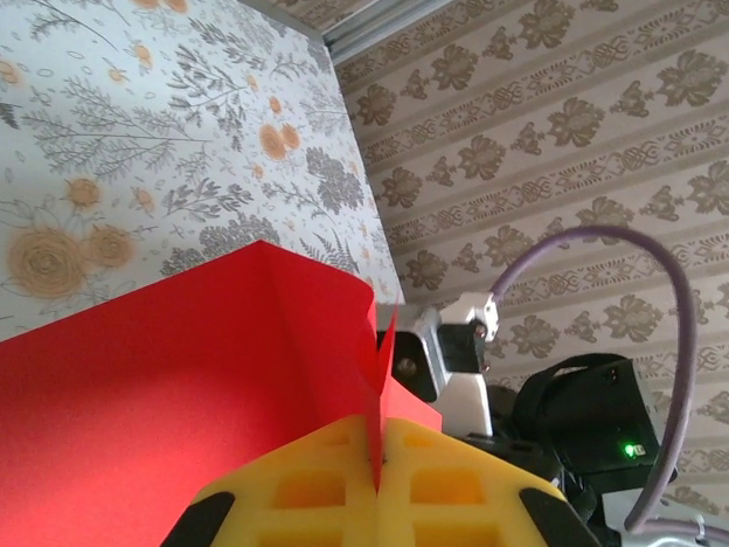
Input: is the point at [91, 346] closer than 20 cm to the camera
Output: Yes
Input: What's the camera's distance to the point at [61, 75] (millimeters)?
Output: The point at [61, 75] sits about 311 mm away.
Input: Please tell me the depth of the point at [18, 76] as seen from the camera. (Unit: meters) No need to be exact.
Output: The camera is 0.29 m from the point at [18, 76].
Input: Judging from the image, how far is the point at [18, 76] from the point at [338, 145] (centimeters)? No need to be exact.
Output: ~40 cm
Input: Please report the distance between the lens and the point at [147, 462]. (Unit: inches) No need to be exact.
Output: The depth is 7 in.
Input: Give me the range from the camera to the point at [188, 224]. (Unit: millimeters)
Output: It's 375 mm away.
